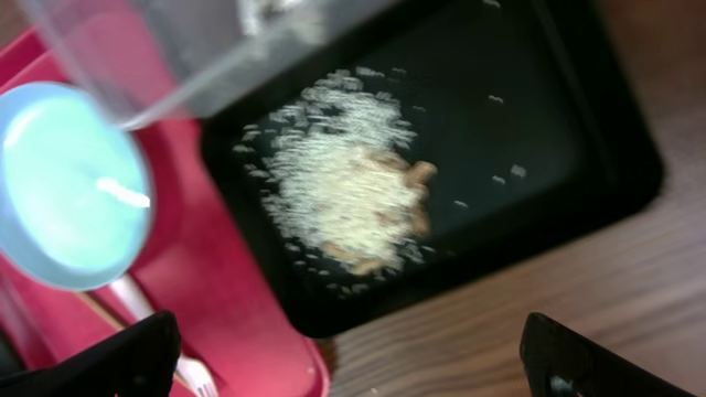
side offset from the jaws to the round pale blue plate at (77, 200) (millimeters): 253 left
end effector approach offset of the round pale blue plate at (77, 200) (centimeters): 22
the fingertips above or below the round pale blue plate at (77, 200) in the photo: below
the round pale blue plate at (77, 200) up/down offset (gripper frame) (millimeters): 67 down
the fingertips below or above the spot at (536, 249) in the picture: below
